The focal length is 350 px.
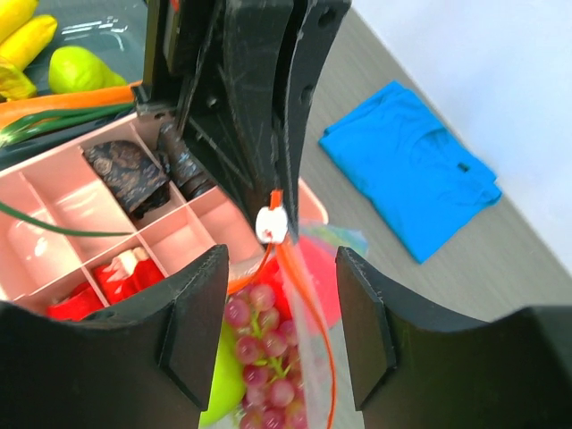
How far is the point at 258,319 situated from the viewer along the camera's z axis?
242 millimetres

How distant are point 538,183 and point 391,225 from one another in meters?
0.255

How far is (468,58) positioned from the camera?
0.540 m

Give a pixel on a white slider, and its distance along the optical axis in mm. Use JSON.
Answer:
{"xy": [273, 224], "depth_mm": 157}

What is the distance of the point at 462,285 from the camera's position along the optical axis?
512 millimetres

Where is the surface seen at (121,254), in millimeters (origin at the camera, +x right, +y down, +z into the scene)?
(-176, 43, 371)

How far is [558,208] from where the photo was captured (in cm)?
53.6

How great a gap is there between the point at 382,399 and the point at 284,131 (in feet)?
0.370

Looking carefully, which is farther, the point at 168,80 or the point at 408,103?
the point at 408,103

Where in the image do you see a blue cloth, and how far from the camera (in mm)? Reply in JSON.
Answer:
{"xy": [412, 170], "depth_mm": 539}

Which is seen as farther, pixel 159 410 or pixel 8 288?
pixel 8 288

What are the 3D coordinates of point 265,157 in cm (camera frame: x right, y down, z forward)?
(-1.0, -2.5, 15.6)

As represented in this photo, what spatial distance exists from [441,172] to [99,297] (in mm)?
495

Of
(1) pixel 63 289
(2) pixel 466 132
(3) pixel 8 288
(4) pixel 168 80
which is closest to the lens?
(4) pixel 168 80

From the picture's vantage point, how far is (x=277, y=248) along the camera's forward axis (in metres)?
0.164

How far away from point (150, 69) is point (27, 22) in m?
0.438

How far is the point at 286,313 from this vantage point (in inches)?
9.81

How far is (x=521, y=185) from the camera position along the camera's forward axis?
1.856 ft

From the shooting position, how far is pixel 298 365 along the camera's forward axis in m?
0.246
